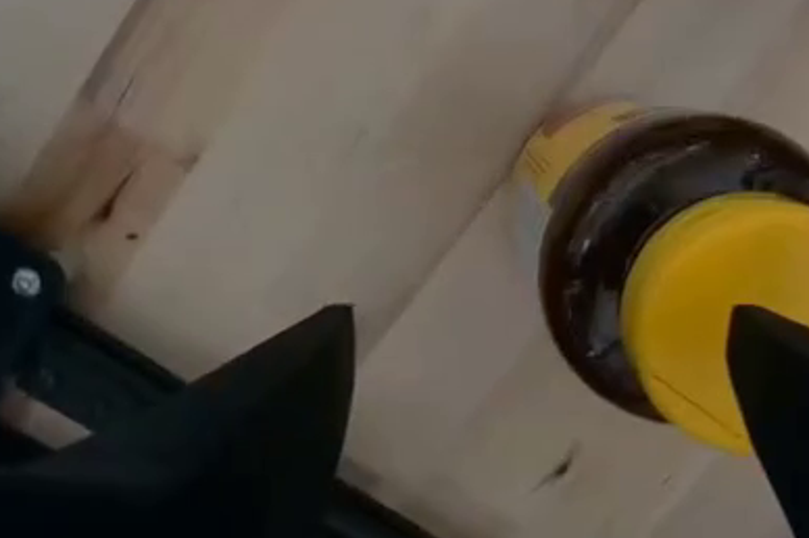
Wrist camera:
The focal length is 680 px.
(1) Project the fingertip-to-yellow cap located at (705, 290) vector onto the approach axis: how long is it (inches)? Return JSON.
Solution: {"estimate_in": 0.5}
(2) Which way should the end effector shift to line up with the yellow cap located at (705, 290), left or right? Return JSON.
Solution: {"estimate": "right"}
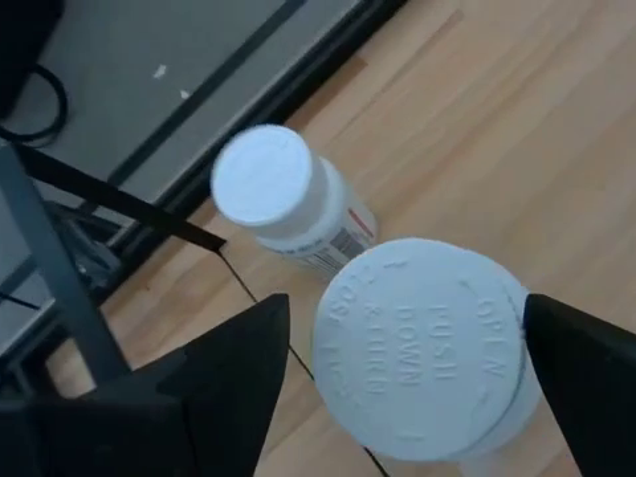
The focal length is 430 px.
(3) Project the fingertip-to-small white bottle located at (280, 192) vector onto the approach axis: how long is it (inches)? Return JSON.
Solution: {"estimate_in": 2.5}
(4) Which way should the end effector shift to line up with the small white bottle located at (280, 192), left or right? Return JSON.
Solution: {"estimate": "left"}
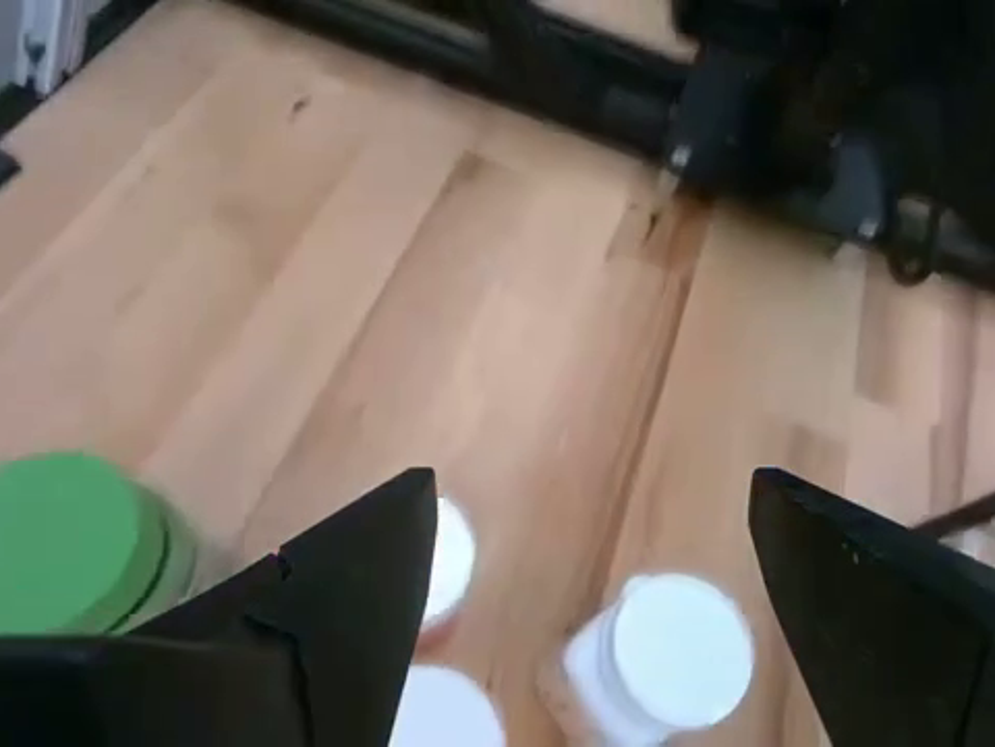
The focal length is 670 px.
(5) Project the fingertip-to-green cap located at (48, 544) vector onto the approach axis: how long is it (inches)? Return JSON.
Solution: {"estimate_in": 1.3}
(6) Which way should the end effector shift to line up with the green cap located at (48, 544), left or right? Return JSON.
Solution: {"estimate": "left"}
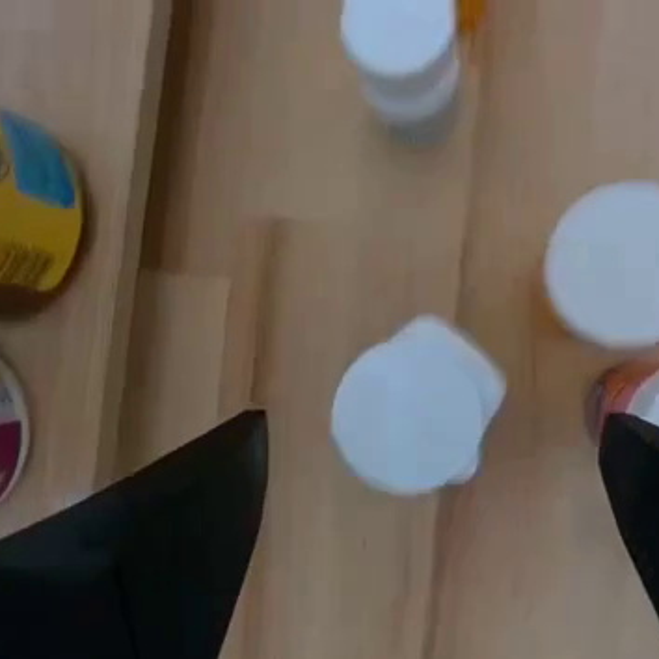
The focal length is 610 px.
(7) Project the fingertip-to-white-capped bottle located at (416, 404) vector onto the approach axis: how long is it (inches)? Return JSON.
Solution: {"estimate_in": 1.7}
